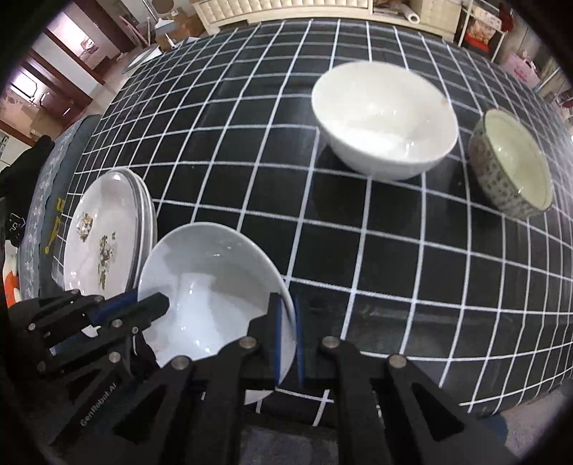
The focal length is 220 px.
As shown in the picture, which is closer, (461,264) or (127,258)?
(461,264)

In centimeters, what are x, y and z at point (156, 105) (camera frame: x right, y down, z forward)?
(-19.8, -20.9, 23.9)

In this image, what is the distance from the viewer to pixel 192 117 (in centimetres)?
21.2

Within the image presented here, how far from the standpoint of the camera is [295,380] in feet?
0.455

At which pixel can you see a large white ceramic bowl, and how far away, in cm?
(385, 122), 15.6 cm

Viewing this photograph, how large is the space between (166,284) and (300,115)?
7.21 inches

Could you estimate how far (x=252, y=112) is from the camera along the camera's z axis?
7.66 inches

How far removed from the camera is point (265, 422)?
13.4cm

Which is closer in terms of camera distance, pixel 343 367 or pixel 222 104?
pixel 343 367

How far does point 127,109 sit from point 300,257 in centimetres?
41.1

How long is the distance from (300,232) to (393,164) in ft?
0.270

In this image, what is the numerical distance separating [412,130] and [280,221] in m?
0.141

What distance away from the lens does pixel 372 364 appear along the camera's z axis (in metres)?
0.065

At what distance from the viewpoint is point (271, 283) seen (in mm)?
112

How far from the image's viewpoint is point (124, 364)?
2.82 inches

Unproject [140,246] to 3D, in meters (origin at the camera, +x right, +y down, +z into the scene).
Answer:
(-0.112, 0.002, 0.139)

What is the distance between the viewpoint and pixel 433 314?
0.131 meters

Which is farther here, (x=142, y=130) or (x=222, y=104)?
(x=142, y=130)
